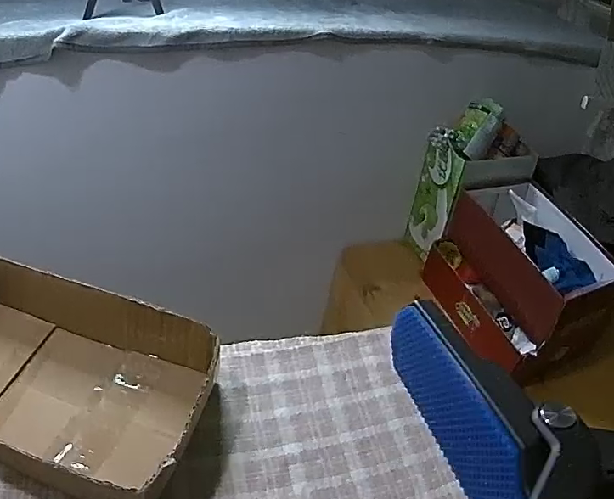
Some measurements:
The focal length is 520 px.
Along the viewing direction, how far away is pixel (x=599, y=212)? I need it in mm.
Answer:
Approx. 944mm
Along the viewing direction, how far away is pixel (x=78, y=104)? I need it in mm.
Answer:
Approx. 709mm
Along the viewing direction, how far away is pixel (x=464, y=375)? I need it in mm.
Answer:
Approx. 96mm
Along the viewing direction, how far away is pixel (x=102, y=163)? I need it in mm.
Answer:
Approx. 781mm
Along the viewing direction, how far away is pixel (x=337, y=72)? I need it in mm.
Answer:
Approx. 820mm
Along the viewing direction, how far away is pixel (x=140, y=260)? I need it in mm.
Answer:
Approx. 921mm
